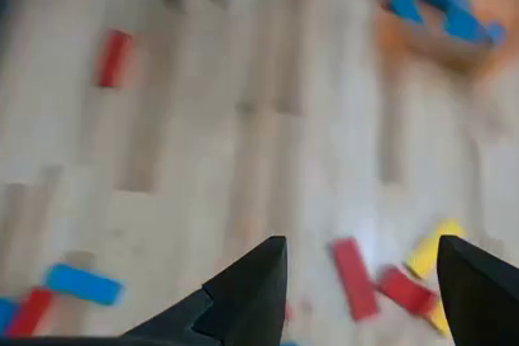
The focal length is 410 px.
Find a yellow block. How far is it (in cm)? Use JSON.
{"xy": [420, 264], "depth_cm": 45.9}
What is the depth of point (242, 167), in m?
0.50
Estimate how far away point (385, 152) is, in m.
0.51
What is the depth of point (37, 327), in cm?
43.1
